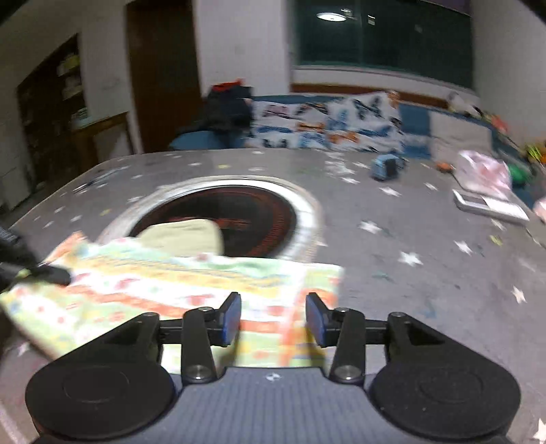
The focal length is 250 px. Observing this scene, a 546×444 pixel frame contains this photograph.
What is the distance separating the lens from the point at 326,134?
170.4 cm

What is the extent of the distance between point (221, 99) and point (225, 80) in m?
0.457

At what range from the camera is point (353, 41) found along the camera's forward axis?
78.44 inches

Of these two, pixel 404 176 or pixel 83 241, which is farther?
pixel 404 176

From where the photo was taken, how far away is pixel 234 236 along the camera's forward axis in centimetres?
29.9

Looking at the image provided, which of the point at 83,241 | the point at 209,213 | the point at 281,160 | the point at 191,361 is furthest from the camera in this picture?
the point at 281,160

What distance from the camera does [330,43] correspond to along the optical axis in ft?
6.756

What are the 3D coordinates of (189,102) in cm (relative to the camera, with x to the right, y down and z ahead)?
(-80.1, -129.0, 210.7)

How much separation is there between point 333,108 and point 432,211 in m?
1.650

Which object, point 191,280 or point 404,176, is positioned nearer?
point 191,280

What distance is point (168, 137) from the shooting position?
2.349m

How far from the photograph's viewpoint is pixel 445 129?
58.69 inches

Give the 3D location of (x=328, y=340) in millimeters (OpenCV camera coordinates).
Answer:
(21, 40, 90)

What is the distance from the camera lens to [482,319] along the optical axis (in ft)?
0.520

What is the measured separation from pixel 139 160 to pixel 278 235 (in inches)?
22.08

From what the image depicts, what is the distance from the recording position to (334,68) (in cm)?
206.7

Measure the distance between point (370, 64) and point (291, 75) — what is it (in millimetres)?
935

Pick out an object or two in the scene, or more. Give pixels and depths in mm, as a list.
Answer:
- blue toy car (387, 167): 389 mm
- butterfly-print cushion (331, 126): 1701 mm
- flat white box (488, 205): 297 mm
- garment (164, 283): 202 mm
- round black disc (239, 212): 346 mm
